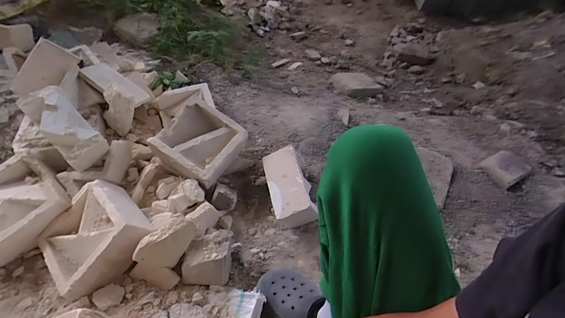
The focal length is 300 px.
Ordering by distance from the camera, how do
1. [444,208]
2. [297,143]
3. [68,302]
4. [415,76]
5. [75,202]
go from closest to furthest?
[68,302], [75,202], [444,208], [297,143], [415,76]

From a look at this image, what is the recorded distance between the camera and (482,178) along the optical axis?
88.3 centimetres

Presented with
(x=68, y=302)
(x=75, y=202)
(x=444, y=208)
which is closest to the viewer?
(x=68, y=302)

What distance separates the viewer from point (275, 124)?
1.041m

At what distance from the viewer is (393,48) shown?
1.767 meters

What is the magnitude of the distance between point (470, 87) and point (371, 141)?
4.399 ft

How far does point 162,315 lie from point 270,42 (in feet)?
5.000

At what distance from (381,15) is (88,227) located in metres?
2.174

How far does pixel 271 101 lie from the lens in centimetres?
113.9

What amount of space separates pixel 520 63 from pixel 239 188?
53.98 inches

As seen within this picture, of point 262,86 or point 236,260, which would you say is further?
point 262,86

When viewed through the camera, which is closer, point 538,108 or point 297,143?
point 297,143

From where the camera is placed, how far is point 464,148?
3.339 feet

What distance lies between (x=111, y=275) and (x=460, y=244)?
0.863 metres

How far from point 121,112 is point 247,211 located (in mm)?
480

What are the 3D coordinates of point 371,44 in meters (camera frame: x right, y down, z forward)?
(0.562, -0.728, 1.869)

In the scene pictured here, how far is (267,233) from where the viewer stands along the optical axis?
81.7 cm

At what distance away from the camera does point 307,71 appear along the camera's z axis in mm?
1579

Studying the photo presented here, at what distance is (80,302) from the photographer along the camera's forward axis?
0.642 metres

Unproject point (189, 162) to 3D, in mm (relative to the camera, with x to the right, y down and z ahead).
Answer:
(-248, 10, 789)

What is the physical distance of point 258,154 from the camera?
0.973 meters

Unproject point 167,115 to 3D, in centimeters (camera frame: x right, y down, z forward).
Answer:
(-39.2, -14.9, 101.0)

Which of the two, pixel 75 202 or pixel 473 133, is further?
pixel 473 133
